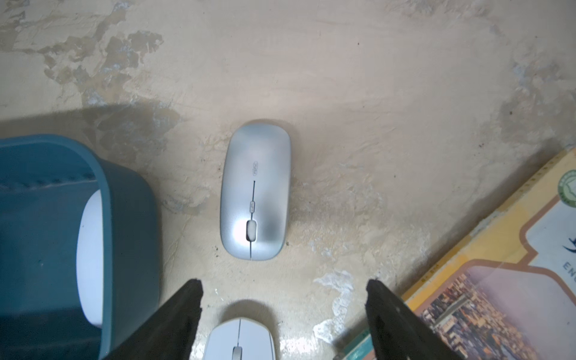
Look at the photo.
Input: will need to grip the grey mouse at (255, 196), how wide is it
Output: approximately 5.5 centimetres
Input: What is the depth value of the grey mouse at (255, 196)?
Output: approximately 16.3 centimetres
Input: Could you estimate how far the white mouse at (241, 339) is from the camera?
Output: approximately 15.5 centimetres
